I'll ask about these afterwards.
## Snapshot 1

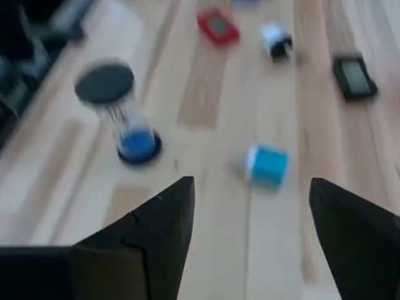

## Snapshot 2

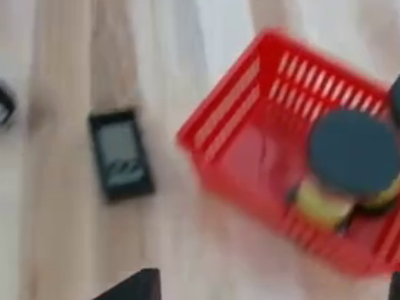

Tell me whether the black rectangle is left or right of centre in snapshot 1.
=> right
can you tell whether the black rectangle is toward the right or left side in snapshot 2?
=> left
